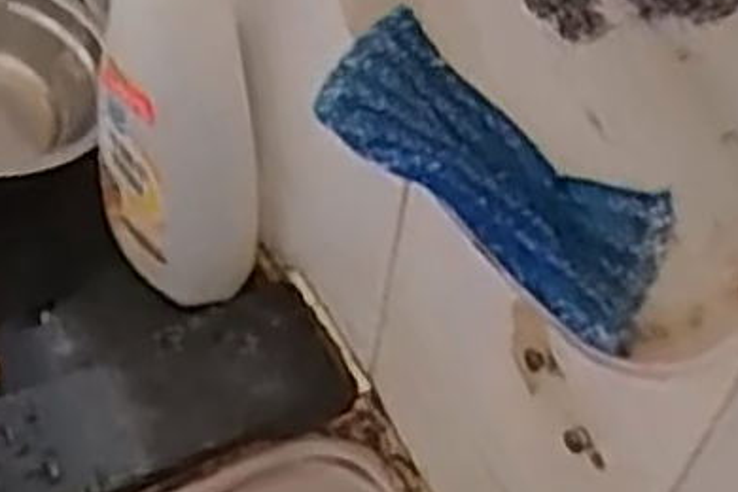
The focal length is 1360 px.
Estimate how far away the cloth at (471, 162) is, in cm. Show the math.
Edge pixels: (335, 63), (652, 289)
Real size ≈ 9.5 cm
Apparent size = sqrt((652 - 335)^2 + (289 - 63)^2) = 389 px
Distance = focal length * real size / apparent size = 1360 * 9.5 / 389 = 33.2 cm
